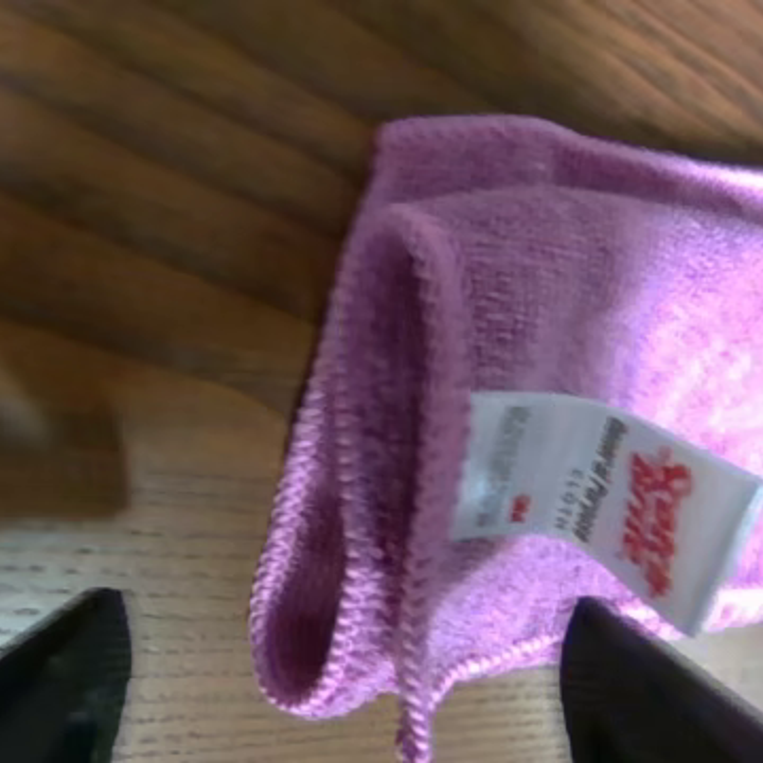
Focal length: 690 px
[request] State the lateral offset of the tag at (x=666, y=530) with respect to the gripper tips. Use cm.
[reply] Just about 4.2 cm right.
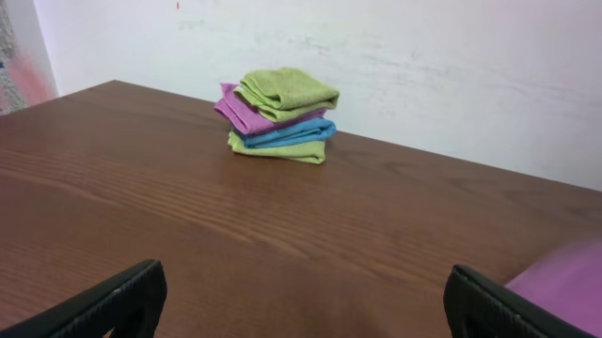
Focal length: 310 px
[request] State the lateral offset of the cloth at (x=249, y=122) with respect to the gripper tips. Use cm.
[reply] Just about 7.9 cm left.
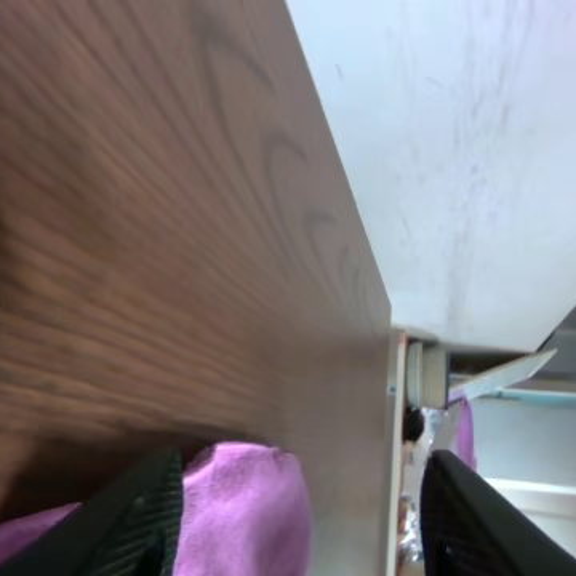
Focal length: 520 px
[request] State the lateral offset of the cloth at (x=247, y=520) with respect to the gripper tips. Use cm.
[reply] Just about 2.5 cm left.
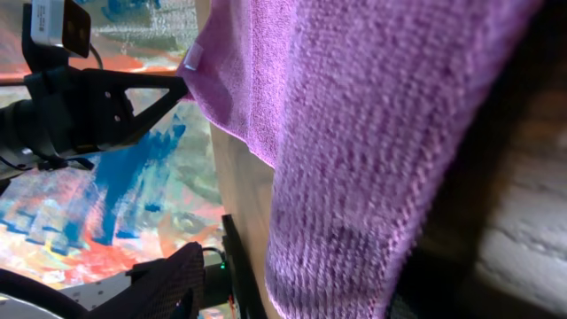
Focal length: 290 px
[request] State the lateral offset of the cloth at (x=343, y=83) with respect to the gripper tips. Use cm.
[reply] Just about 1.4 cm right.
